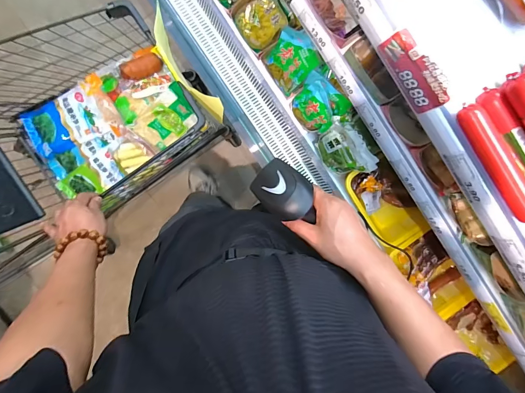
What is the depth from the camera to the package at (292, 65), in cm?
92.8
